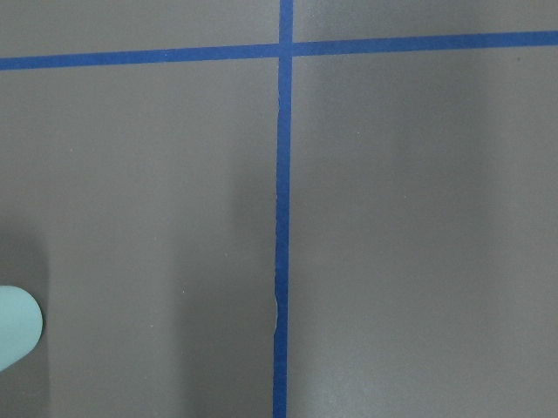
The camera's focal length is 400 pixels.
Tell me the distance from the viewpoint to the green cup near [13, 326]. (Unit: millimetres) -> approximately 284 mm
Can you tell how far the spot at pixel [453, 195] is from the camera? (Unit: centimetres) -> approximately 28.1 cm
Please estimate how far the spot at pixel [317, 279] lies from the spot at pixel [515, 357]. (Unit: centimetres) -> approximately 14.3 cm
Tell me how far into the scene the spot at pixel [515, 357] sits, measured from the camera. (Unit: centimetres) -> approximately 27.3 cm
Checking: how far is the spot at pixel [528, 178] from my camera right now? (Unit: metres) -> approximately 0.275 m
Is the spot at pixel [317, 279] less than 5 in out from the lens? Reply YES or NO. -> NO
